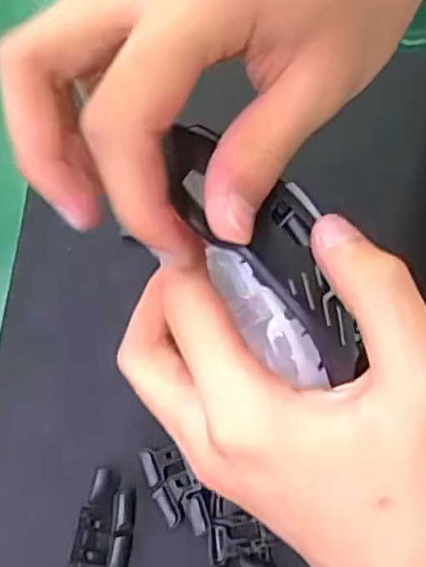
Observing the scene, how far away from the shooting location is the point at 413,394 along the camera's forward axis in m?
0.168

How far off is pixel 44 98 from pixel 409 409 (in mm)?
136

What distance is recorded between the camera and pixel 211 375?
0.187 metres

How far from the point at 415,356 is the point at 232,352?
52 mm

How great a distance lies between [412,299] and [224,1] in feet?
0.312

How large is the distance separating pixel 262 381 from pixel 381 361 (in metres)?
0.034

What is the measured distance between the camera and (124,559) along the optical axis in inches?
11.01

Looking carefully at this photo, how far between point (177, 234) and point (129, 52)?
5.1 cm

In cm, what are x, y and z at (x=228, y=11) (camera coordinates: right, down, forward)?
(0.4, -7.1, 16.4)

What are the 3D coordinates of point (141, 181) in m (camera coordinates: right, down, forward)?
(-0.019, -0.028, 0.172)

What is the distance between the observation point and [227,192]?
0.576 ft

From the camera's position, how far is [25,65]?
7.08 inches

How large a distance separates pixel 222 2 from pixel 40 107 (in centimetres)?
6.2

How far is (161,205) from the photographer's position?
17.6 cm

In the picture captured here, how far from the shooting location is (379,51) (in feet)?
0.646

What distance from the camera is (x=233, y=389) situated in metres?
0.184

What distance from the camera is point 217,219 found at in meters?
0.175

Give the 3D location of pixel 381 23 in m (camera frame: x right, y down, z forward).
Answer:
(0.053, -0.081, 0.193)
